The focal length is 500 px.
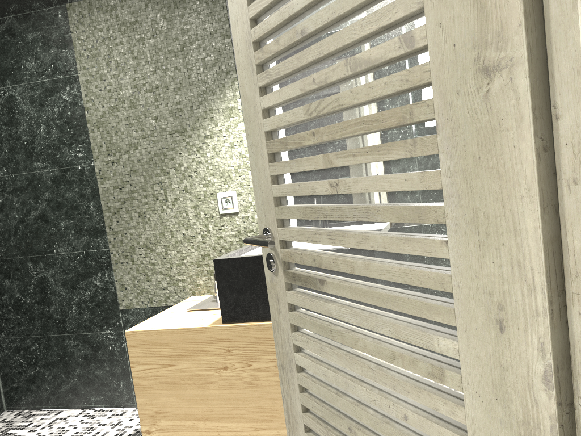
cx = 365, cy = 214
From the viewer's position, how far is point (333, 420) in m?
1.40

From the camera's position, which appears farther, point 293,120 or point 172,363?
point 172,363

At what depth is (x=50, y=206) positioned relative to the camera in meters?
3.25

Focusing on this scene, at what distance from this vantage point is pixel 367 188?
1104mm

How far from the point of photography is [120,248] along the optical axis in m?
3.18

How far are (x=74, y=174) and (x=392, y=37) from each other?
291 cm

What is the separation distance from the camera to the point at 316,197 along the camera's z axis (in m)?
1.33

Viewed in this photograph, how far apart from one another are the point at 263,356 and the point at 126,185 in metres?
1.53

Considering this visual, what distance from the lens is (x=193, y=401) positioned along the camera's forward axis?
8.12 feet

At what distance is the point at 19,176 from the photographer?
3.27 meters

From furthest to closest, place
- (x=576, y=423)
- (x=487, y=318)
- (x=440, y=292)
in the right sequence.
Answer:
(x=440, y=292)
(x=487, y=318)
(x=576, y=423)

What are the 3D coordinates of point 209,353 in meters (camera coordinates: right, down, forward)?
(-0.76, 0.68, 2.43)

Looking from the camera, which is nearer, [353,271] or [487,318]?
[487,318]

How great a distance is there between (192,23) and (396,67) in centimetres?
236

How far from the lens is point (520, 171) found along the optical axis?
77 centimetres

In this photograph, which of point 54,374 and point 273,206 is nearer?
point 273,206

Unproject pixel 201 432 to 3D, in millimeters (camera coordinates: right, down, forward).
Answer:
(-819, 1092, 2486)

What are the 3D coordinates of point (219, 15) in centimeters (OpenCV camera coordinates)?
(-85, -116, 289)

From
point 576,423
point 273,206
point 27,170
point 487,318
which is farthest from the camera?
point 27,170

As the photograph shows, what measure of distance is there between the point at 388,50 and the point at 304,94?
0.38 m

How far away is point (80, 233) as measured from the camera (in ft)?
10.6

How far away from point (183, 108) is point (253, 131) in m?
1.67

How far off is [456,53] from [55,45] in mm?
3183
